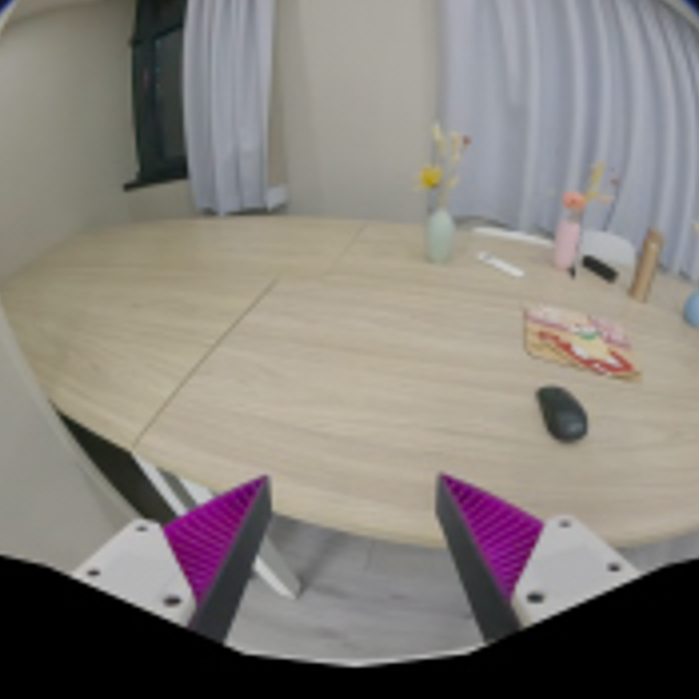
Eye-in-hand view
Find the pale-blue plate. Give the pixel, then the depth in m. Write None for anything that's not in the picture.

None

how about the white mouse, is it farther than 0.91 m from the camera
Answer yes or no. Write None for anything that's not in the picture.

None

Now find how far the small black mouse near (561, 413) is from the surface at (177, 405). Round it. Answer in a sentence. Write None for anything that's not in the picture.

The surface at (177, 405) and the small black mouse near (561, 413) sit about 0.53 m from each other.

